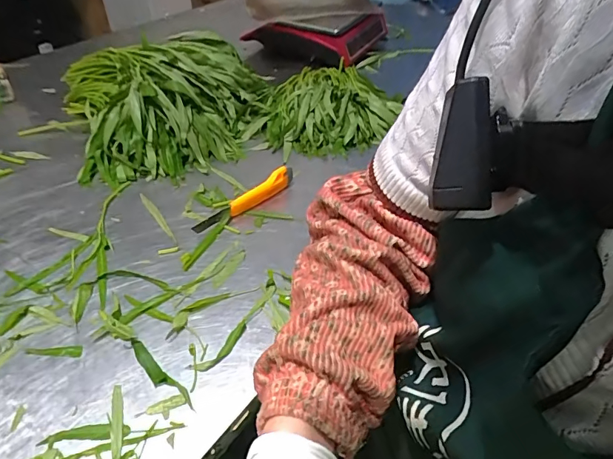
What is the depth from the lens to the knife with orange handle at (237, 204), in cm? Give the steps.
Opposite edges: (197, 233), (291, 168)
Real span across the line of sight ≈ 18.8 cm
Apparent span = √((291 − 197)² + (233 − 168)²) = 114 px
Focal length ≈ 420 px
Depth = focal length × real span ÷ apparent span = 420 × 18.8 ÷ 114 = 69.3 cm
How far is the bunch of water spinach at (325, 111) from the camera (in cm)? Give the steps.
Opposite edges: (264, 113), (400, 110)
Real span across the line of sight ≈ 29.4 cm
Apparent span = √((400 − 264)² + (113 − 110)²) = 136 px
Depth = focal length × real span ÷ apparent span = 420 × 29.4 ÷ 136 = 90.8 cm
